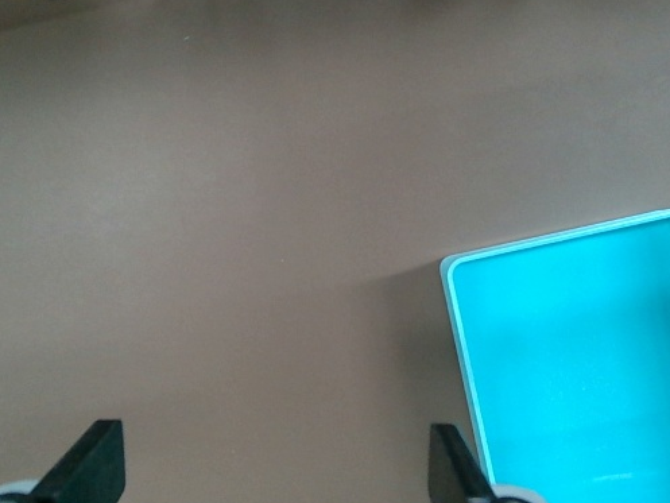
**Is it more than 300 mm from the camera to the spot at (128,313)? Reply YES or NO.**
YES

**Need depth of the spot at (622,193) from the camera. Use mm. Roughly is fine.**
About 503 mm

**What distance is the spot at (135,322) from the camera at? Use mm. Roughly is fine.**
About 527 mm

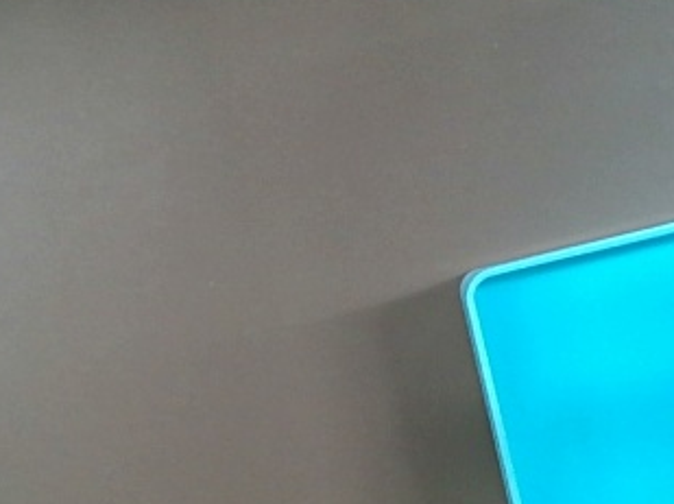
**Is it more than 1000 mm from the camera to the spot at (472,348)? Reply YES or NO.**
NO

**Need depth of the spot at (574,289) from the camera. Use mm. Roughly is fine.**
About 526 mm

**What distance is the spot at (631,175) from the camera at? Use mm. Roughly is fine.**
About 524 mm

